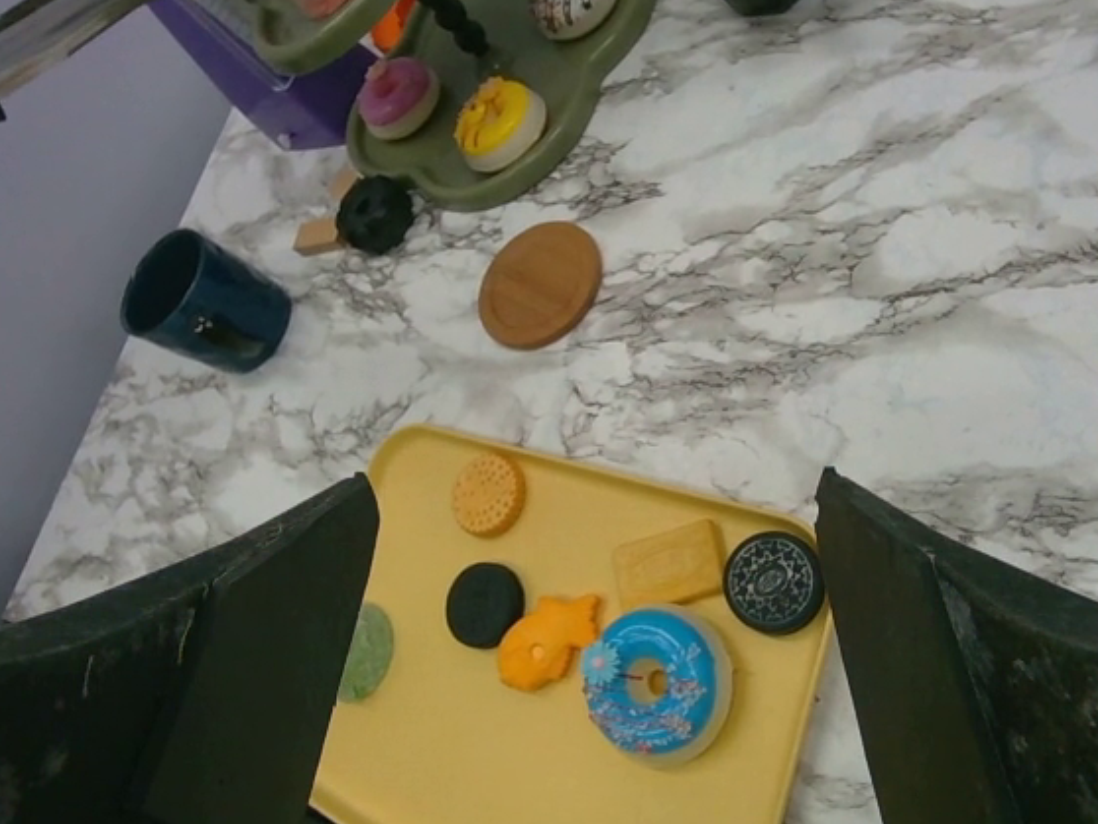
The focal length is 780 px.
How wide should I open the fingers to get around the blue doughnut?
The real width of the blue doughnut is roughly 6.4cm.
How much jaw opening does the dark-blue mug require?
In reality, the dark-blue mug is 8.0cm wide.
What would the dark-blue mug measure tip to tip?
At its longest, the dark-blue mug measures roughly 11.8cm.
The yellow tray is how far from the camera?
The image puts the yellow tray at a depth of 40.1cm.
